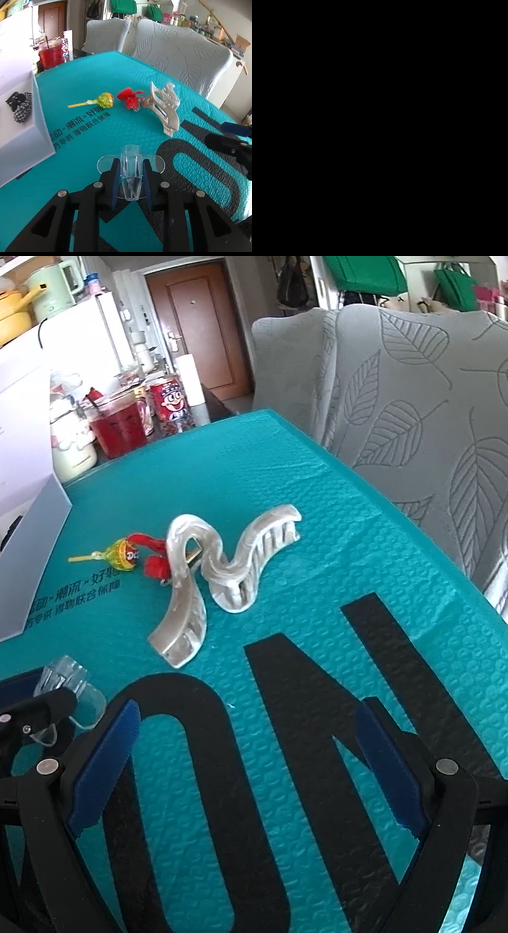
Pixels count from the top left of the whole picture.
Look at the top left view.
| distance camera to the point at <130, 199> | 10.1 centimeters. |
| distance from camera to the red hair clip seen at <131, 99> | 19.6 centimeters. |
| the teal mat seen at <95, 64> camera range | 31.8 centimeters. |
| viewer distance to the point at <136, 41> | 44.9 centimeters. |
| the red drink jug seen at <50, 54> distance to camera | 28.3 centimeters. |
